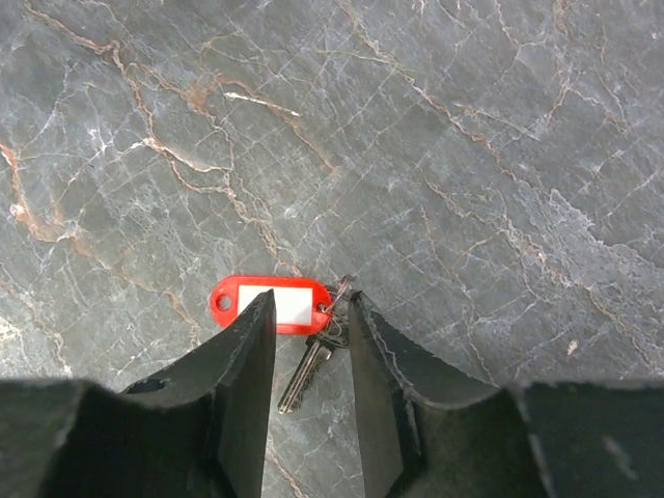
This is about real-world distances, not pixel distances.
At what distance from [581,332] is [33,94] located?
24.9 cm

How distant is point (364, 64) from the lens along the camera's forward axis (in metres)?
0.186

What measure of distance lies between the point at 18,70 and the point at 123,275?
0.351 feet

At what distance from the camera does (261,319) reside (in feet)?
0.372

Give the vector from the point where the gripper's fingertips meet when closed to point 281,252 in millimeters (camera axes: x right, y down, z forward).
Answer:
(-13, -16, 31)

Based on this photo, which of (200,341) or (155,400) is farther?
(200,341)

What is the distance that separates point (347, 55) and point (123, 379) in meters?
0.162

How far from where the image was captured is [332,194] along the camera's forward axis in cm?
18.2

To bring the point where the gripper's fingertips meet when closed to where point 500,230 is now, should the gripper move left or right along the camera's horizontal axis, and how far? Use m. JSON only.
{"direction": "right", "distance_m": 0.072}

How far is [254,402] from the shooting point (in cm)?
9.7

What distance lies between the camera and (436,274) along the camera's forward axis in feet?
0.578

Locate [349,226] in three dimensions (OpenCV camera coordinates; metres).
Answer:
(0.007, -0.009, 0.180)

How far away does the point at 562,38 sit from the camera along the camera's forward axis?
18.2cm

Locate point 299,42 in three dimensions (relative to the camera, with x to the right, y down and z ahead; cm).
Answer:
(-1.4, -8.7, 18.9)

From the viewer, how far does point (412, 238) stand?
0.178m

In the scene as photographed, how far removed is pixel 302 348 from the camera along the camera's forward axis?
176mm

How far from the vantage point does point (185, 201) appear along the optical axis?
7.27 inches

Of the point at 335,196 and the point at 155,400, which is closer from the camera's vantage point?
the point at 155,400

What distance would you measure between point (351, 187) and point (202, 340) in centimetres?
8.6

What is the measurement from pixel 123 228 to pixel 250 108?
0.073 meters

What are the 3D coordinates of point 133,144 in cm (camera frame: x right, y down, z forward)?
(-8.5, -4.5, 18.8)

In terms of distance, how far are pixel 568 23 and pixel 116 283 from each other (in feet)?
0.698

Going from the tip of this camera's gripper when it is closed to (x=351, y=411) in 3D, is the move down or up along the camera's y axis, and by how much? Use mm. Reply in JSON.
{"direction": "down", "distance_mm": 46}

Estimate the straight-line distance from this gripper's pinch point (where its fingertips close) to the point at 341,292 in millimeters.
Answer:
30
